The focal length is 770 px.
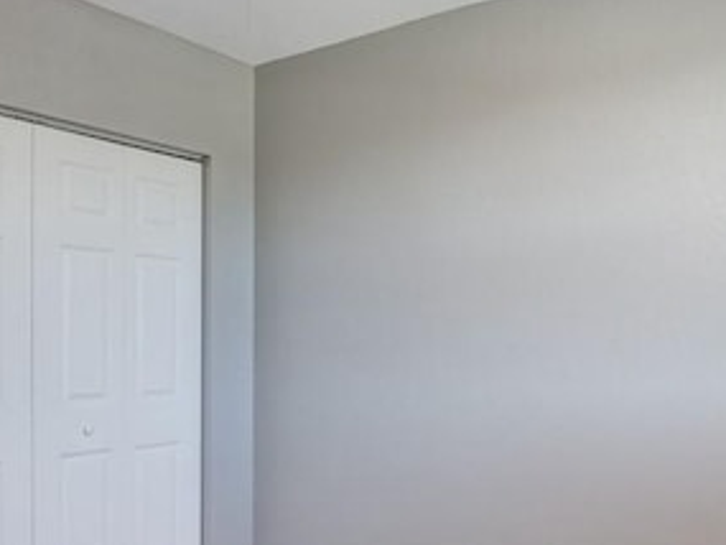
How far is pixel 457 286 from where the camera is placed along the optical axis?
294 cm

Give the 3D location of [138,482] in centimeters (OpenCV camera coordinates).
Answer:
(-89, 86, 320)

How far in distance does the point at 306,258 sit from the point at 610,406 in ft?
4.95

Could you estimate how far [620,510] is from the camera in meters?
2.44

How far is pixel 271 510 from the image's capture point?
11.4 feet

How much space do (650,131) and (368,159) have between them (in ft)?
3.94

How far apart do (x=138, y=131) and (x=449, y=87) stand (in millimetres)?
1239

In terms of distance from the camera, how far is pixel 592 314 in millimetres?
2568

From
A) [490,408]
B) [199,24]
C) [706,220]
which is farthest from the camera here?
[199,24]

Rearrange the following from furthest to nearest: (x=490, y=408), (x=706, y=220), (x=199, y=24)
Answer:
(x=199, y=24) > (x=490, y=408) > (x=706, y=220)

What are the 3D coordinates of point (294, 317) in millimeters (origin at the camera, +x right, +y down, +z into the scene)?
(-286, 207, 3465)

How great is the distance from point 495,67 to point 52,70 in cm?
159

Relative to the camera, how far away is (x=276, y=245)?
357 centimetres

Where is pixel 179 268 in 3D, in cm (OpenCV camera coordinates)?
(-75, 0, 341)

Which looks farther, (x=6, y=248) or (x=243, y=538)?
(x=243, y=538)

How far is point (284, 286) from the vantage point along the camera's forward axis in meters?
3.52

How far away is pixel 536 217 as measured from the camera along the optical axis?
108 inches

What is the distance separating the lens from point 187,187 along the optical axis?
11.4 feet

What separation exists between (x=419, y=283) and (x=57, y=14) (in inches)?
63.8

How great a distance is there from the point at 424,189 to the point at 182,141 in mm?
1063

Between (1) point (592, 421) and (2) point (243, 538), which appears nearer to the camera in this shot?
(1) point (592, 421)

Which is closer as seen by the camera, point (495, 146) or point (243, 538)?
point (495, 146)

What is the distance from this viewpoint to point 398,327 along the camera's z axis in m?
3.10
